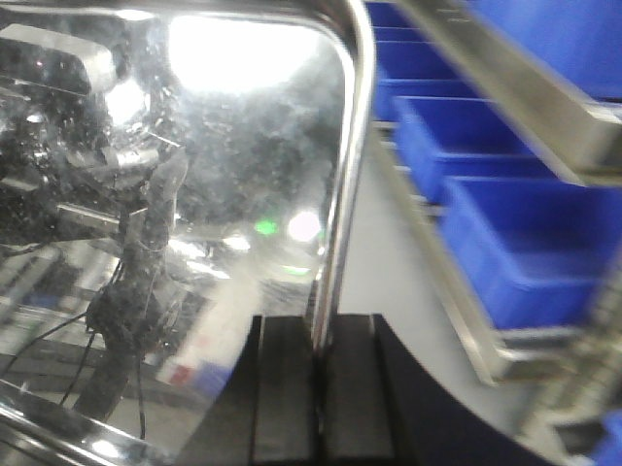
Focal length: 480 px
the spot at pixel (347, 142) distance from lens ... 0.11 meters
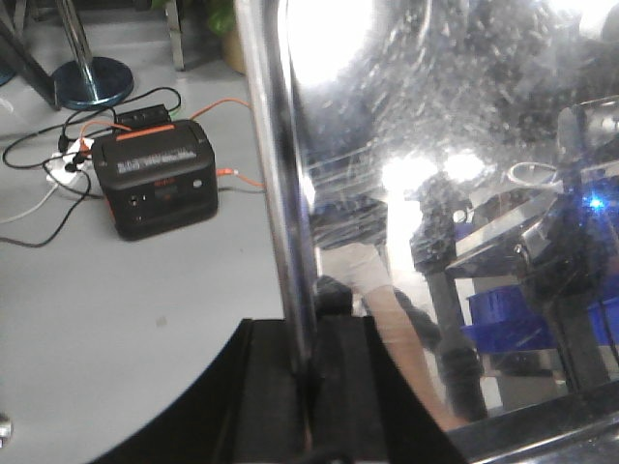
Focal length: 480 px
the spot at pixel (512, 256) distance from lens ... 0.19 meters
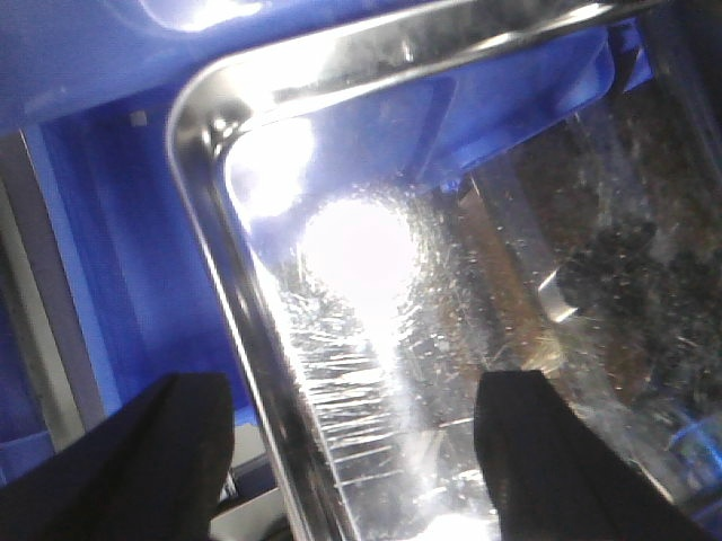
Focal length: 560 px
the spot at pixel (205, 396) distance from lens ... 0.10 meters
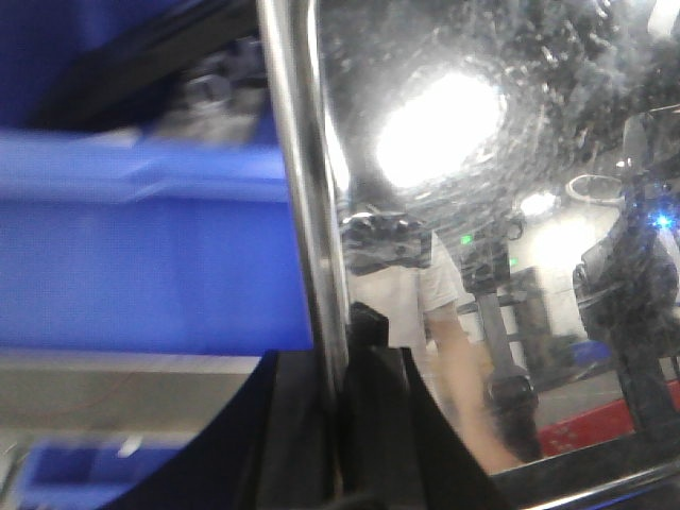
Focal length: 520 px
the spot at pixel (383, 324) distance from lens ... 0.12 meters
